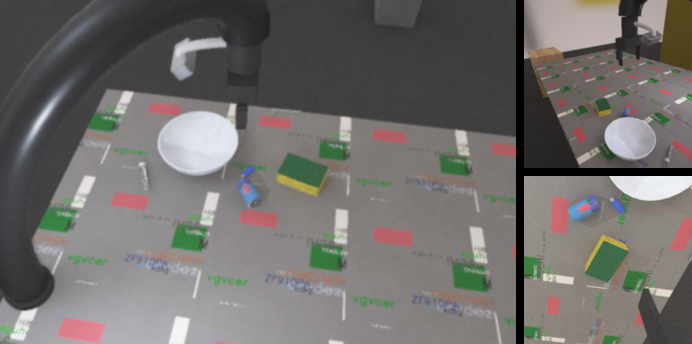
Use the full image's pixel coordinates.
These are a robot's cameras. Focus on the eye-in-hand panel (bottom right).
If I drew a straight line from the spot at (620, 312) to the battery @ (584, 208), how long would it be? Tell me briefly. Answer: Straight line: 0.355 m.
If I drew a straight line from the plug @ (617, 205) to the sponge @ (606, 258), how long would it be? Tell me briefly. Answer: Straight line: 0.118 m.
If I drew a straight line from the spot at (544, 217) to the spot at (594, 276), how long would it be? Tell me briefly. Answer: Straight line: 0.181 m.
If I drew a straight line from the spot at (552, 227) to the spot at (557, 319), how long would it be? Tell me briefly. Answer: Straight line: 0.325 m.
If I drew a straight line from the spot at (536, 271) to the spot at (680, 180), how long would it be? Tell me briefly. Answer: Straight line: 0.380 m.
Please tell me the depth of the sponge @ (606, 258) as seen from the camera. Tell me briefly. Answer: Looks like 0.390 m.
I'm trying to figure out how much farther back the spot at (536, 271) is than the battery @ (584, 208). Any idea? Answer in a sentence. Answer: The spot at (536, 271) is 0.106 m farther back.
